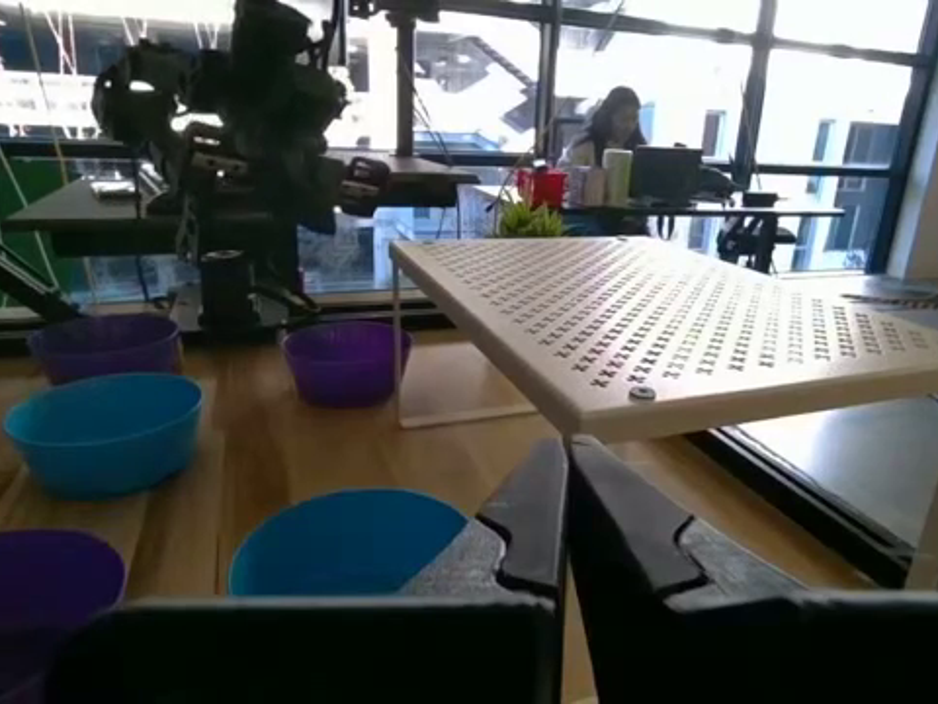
hmm, the blue bowl @ (342, 544)... left of my hand or right?
Pretty sure it's left.
what is distance of the blue bowl @ (342, 544) to the camera
Estimated at 34.3cm.
In the gripper's own coordinates, how far up or down is the blue bowl @ (342, 544) from its approach axis?
Looks like 16.0cm down.
